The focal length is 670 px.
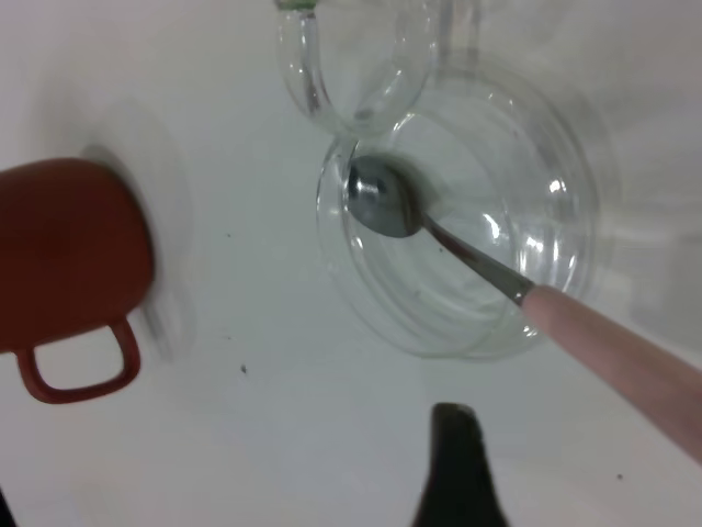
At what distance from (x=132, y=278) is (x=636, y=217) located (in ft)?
0.828

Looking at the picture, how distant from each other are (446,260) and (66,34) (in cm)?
25.1

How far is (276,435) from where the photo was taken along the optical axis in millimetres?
316

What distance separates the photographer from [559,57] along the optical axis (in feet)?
0.541

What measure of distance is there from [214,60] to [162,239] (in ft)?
0.354

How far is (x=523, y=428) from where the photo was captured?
20.8 centimetres

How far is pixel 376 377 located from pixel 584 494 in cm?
8.2

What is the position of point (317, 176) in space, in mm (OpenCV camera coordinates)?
(-10, -34, 240)

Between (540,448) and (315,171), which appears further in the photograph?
(315,171)

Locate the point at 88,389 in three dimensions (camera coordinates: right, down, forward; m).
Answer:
(-0.132, 0.061, 0.344)

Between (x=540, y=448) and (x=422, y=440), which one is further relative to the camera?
(x=422, y=440)

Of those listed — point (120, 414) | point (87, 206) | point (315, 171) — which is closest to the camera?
point (315, 171)

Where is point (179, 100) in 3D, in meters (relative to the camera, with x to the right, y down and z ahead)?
(-0.072, -0.073, 0.289)

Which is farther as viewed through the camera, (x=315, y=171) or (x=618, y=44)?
(x=315, y=171)

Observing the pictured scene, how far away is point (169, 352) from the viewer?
37.3 centimetres

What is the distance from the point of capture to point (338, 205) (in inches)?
9.33

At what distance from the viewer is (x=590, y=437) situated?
0.192 meters

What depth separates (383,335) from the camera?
0.792ft

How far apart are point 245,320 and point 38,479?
0.491 metres

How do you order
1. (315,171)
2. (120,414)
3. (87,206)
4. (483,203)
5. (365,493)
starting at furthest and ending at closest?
1. (120,414)
2. (87,206)
3. (365,493)
4. (315,171)
5. (483,203)

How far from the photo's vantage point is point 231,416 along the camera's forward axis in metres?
0.342

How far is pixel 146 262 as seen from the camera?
0.344 meters

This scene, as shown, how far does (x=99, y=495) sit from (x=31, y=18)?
367 mm
